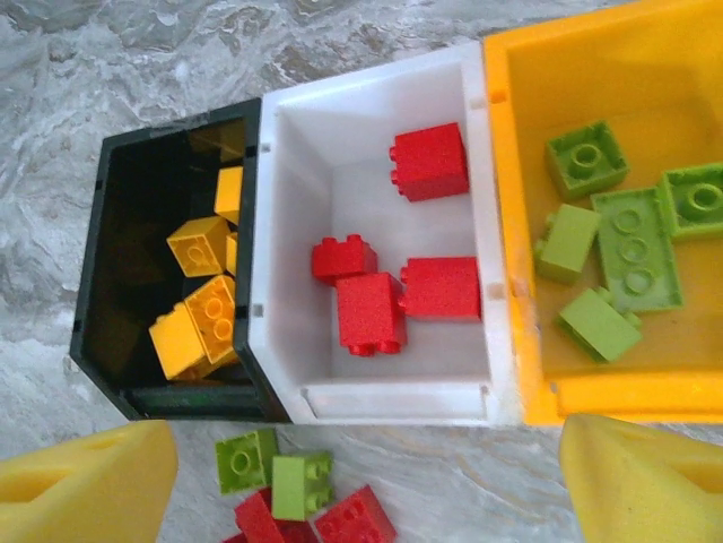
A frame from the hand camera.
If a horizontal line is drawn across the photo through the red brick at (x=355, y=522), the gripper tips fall above it.
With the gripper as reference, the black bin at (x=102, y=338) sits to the left.
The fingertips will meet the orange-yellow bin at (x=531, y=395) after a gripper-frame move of 69 millimetres right, 52 millimetres down and 73 millimetres forward.
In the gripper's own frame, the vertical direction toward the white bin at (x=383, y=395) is down.
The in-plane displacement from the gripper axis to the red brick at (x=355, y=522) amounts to 5 millimetres left and 148 millimetres down.
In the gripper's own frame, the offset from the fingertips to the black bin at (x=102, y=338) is 161 millimetres left, 80 millimetres down and 157 millimetres forward.
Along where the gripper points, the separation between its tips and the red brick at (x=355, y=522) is 85 millimetres.
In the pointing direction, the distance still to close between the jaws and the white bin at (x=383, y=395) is 104 millimetres.
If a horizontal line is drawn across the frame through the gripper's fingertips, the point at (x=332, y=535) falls below it.
